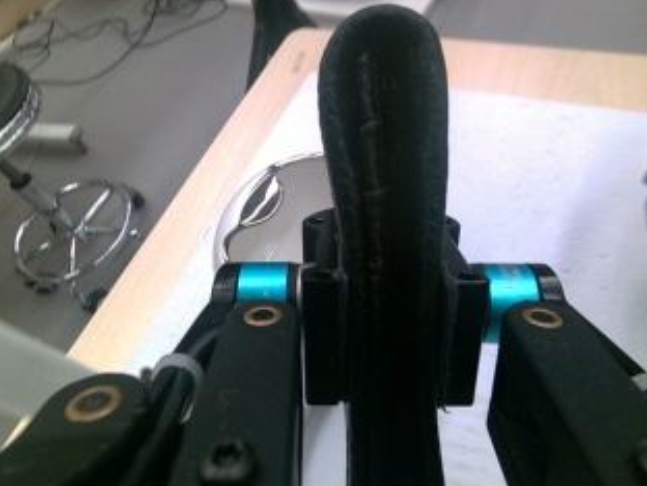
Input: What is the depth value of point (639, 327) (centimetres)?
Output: Close to 31.0 centimetres.
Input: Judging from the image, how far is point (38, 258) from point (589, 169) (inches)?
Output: Approximately 53.3 inches.
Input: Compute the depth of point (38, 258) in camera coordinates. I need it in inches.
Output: Maybe 49.9 inches.
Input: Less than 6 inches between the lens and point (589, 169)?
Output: Nope
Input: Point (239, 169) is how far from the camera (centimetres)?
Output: The camera is 48.8 centimetres from point (239, 169).
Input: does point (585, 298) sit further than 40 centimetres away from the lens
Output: Nope
